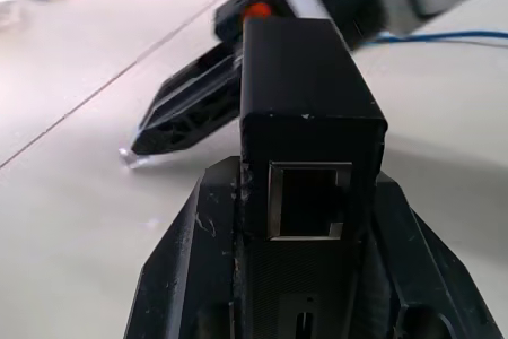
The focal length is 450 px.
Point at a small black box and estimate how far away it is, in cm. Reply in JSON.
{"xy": [314, 125], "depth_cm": 6.5}
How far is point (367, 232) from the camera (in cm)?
7.1
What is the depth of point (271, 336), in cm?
7.9
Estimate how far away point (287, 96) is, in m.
0.07
